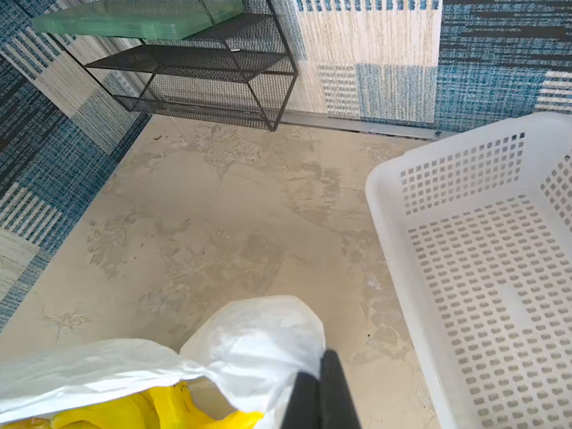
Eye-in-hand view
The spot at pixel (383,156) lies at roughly 56.9 centimetres from the camera.
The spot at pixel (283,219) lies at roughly 57.1 centimetres from the camera.
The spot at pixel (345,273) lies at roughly 49.6 centimetres from the camera.
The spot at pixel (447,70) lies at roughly 48.1 centimetres from the camera.
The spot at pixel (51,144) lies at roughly 68.7 centimetres from the camera.
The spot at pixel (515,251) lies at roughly 43.6 centimetres from the camera.
